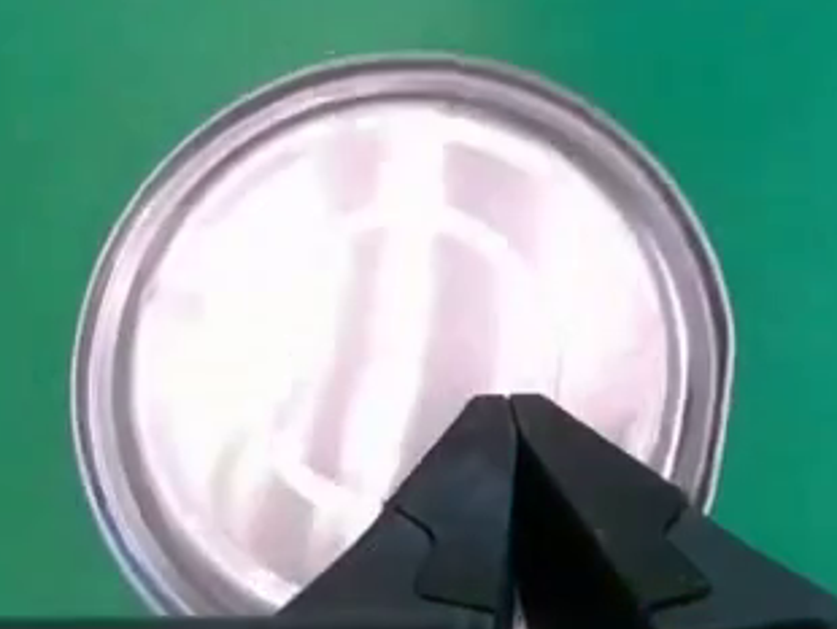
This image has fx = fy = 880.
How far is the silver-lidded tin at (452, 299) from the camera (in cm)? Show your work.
True span ≈ 9.8 cm
Edge pixels: (73, 391), (703, 239)
Span in pixels = √((703 - 73)² + (391 - 239)²) = 648 px
Distance from the camera = focal length · true span / span in pixels = 880 · 9.8 / 648 = 13.3 cm
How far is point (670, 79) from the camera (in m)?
0.141
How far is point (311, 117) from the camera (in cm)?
14.1
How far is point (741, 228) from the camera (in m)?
0.133
